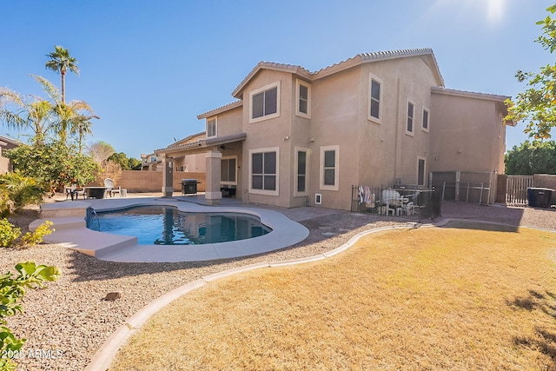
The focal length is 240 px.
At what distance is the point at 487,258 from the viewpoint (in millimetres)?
5371

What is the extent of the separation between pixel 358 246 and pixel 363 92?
26.5ft

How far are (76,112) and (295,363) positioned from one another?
77.2ft

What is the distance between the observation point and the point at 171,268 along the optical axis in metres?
4.65

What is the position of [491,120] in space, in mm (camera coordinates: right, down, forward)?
(14396, -4398, 15938)

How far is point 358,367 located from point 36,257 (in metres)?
6.26

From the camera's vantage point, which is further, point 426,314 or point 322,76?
point 322,76

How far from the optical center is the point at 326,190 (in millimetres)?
12422

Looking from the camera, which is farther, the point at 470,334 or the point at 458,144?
the point at 458,144

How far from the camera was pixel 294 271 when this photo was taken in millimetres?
4496

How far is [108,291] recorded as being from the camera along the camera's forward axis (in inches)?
145

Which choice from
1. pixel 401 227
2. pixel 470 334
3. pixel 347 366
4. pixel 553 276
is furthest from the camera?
pixel 401 227

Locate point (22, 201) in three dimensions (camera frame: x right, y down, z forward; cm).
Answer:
(-870, 53, 803)

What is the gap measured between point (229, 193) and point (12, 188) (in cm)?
1162

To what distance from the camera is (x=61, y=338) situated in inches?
103

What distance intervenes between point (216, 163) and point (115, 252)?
28.8 feet

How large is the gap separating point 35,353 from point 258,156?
1205 centimetres

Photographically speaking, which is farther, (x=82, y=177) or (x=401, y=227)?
(x=82, y=177)

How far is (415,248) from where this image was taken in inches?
235

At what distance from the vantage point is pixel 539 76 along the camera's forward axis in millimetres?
4539

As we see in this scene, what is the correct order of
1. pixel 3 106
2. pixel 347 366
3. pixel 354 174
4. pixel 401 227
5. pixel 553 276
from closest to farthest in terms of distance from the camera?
pixel 347 366, pixel 553 276, pixel 401 227, pixel 354 174, pixel 3 106

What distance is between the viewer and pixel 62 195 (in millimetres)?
16500

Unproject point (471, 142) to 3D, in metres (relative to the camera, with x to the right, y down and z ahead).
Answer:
(13.65, -3.07, 16.67)
